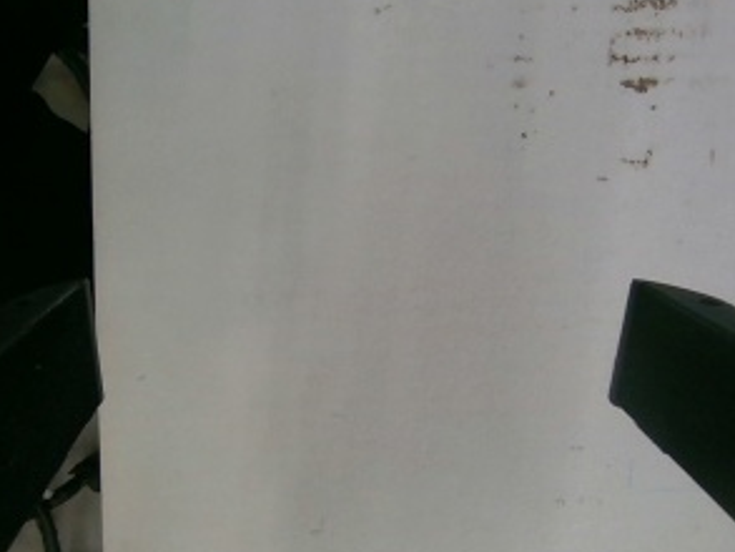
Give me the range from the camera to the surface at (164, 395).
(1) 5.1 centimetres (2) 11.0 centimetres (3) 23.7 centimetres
(3)
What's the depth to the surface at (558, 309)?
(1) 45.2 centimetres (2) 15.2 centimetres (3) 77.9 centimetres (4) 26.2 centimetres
(4)
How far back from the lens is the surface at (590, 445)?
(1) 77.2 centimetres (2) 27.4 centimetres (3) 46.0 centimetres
(2)
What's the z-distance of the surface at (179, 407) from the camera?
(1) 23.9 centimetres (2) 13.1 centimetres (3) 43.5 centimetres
(1)
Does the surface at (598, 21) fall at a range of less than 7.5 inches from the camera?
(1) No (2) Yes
(1)
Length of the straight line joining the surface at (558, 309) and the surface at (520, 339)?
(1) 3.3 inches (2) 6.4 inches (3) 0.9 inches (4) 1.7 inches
(3)
